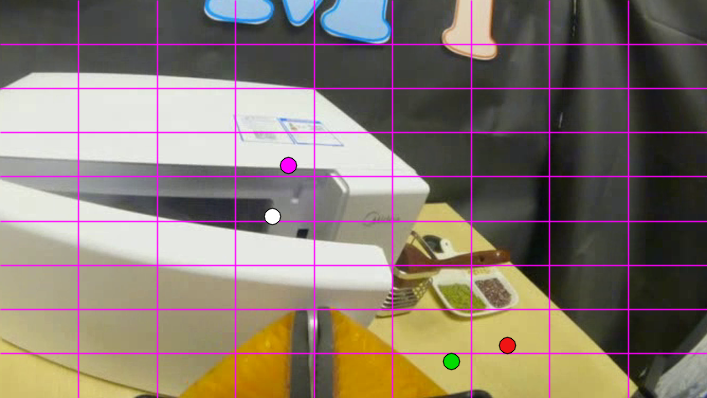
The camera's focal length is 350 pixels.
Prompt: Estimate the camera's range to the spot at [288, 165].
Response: Estimated at 23.4 centimeters.

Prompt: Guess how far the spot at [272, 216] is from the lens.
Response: Estimated at 26.5 centimeters.

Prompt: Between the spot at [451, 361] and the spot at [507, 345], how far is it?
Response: About 11.7 centimeters.

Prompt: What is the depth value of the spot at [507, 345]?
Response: That's 45.9 centimeters.

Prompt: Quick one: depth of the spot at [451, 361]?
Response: 41.8 centimeters or so.

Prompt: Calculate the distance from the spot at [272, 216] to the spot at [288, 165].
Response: Roughly 5.6 centimeters in a straight line.

